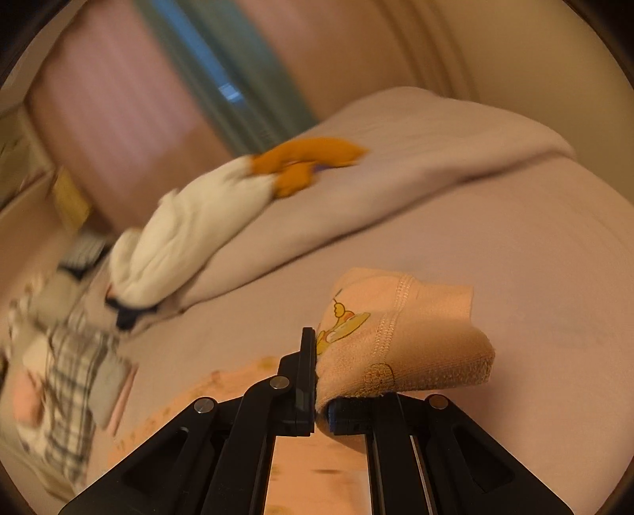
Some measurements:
Depth estimate for the surface at (373, 192), please.
about 54.1 cm
Any idea how far the surface at (196, 150) is from the surface at (373, 192)?
about 98.0 cm
Please tell me the depth of the surface at (482, 321) as seen from the camera.
about 27.0 cm
